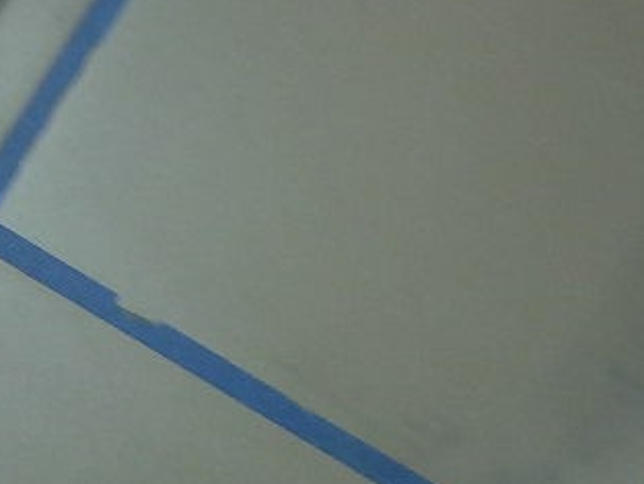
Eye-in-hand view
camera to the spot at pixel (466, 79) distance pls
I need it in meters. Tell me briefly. The spot at pixel (466, 79) is at a depth of 0.307 meters.
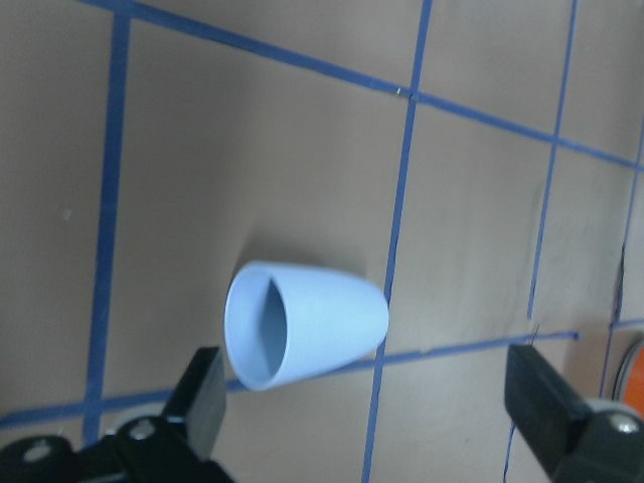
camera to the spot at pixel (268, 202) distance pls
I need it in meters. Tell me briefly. The spot at pixel (268, 202) is at a depth of 0.344 meters.
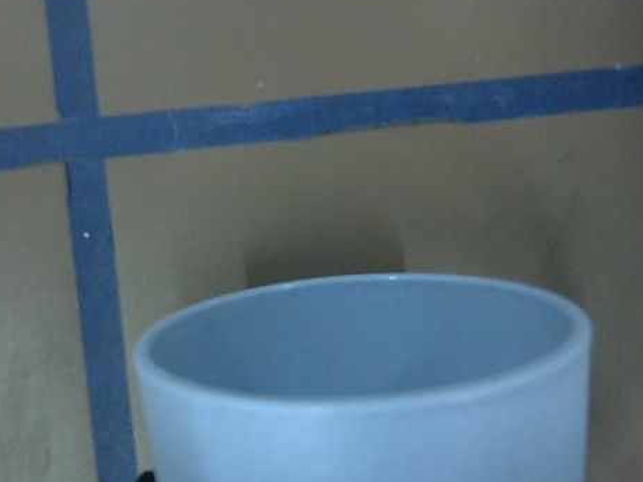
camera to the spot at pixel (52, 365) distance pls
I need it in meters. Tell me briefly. The spot at pixel (52, 365) is at a depth of 0.158 meters.
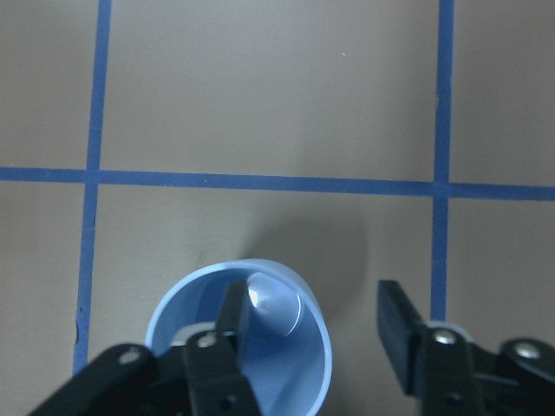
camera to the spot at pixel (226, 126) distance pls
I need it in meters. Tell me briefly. The spot at pixel (226, 126) is at a depth of 0.277 meters.
